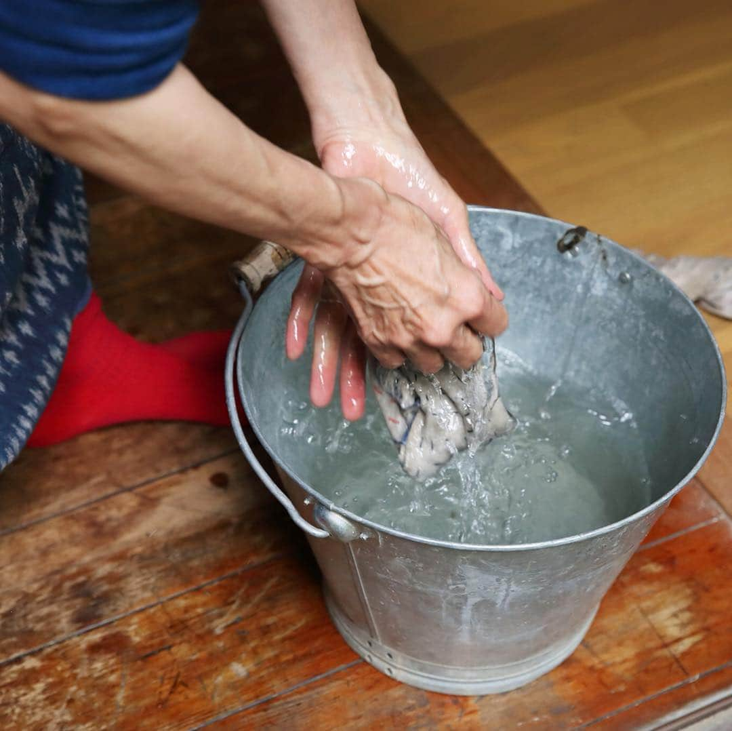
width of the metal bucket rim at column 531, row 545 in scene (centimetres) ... 24
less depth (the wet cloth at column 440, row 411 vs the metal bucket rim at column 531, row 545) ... metal bucket rim
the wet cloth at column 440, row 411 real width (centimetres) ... 8
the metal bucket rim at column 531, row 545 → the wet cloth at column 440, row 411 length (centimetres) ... 19
